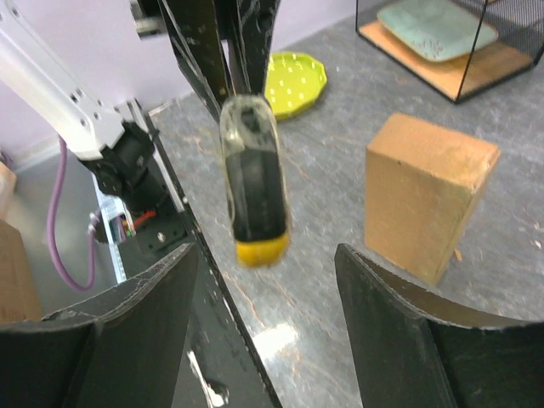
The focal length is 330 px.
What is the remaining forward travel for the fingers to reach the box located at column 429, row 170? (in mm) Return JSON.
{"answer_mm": 111}
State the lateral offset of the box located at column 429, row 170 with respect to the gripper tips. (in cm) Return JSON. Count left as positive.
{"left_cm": -13.0}
